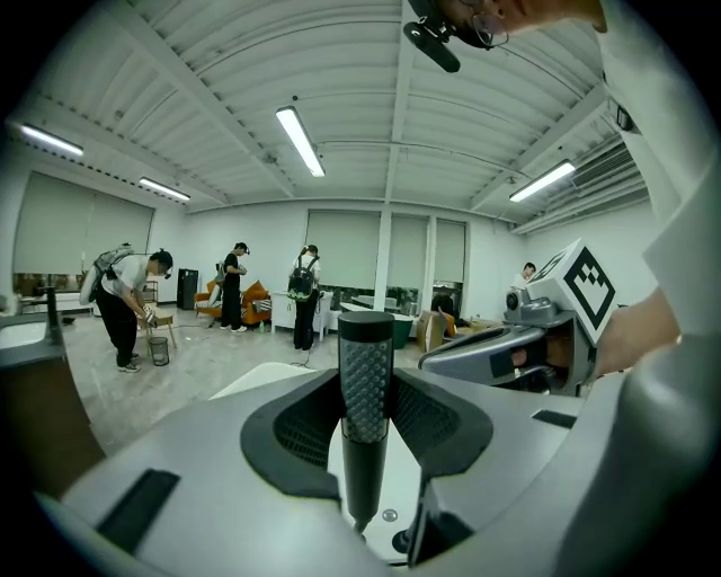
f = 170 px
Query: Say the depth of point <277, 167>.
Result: 2.30 m
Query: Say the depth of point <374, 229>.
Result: 3.32 m
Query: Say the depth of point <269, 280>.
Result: 3.37 m
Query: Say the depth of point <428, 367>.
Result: 0.13 m
